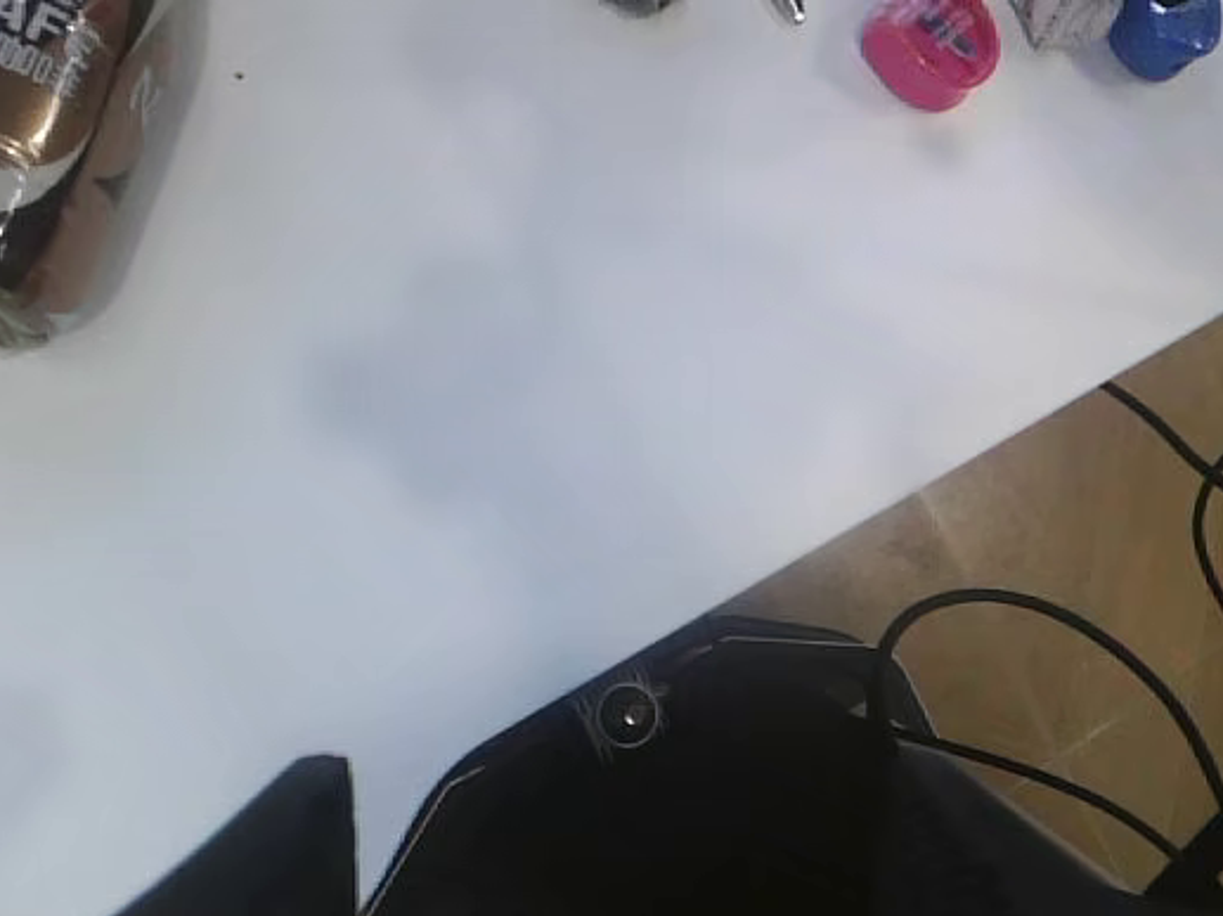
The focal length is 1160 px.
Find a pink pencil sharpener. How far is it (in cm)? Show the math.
Location: (933, 48)
Opposite edges: (864, 55), (999, 55)
Size in pixels = 999 - 864 = 135 px
Real size: about 4.2 cm
Distance = focal length * real size / size in pixels = 1160 * 4.2 / 135 = 36.1 cm
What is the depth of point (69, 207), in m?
0.265
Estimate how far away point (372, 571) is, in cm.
31.8
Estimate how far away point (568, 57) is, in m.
0.353
